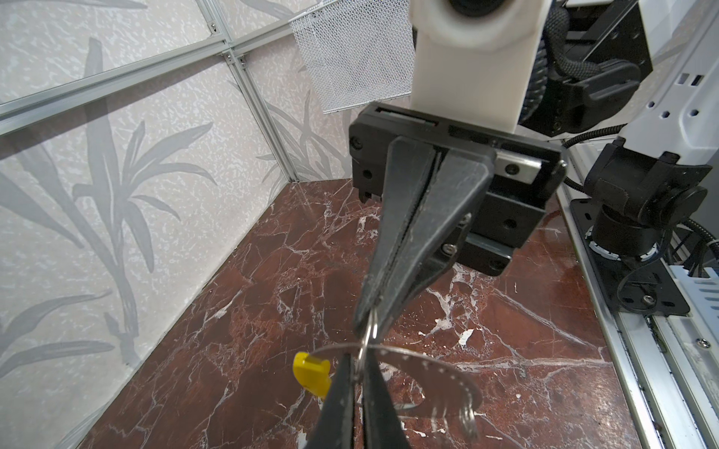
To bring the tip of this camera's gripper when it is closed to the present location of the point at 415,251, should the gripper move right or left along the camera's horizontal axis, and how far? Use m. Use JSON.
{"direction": "right", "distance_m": 0.023}

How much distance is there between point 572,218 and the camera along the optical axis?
1.386 ft

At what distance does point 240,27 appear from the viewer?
640 millimetres

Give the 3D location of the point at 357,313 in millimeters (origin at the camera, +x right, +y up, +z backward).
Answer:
(0, -30, -91)

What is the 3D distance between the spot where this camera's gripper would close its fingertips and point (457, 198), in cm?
7.3

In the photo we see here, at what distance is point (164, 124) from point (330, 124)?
0.40m

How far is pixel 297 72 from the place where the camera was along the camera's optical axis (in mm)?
671

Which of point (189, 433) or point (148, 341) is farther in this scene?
point (148, 341)

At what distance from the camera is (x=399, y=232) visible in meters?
0.10

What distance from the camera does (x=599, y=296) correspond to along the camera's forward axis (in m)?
0.33

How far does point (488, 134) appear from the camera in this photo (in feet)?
0.40

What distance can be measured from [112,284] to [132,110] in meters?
0.32

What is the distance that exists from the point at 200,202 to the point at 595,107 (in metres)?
0.71

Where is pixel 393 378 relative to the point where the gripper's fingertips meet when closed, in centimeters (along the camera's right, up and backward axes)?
(4.6, -14.0, -23.8)

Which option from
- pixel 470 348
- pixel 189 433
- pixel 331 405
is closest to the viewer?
pixel 331 405

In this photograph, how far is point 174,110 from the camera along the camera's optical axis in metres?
0.57

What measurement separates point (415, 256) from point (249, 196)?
0.74 m

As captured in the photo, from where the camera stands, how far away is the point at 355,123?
0.13 meters

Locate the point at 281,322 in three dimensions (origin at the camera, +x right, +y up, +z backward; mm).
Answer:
(-136, -164, -447)

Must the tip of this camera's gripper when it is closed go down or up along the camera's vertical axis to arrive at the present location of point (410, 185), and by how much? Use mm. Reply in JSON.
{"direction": "up", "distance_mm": 66}

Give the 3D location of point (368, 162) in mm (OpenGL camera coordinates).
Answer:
(6, 32, -141)

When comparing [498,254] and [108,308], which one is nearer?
[498,254]

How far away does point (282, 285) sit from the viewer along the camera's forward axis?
1.681 feet

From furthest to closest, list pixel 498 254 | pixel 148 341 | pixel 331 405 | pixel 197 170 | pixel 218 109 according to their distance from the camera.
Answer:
1. pixel 218 109
2. pixel 197 170
3. pixel 148 341
4. pixel 498 254
5. pixel 331 405

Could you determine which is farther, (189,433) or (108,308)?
(108,308)

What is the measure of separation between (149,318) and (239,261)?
19.4cm

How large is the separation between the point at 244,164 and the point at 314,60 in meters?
0.34
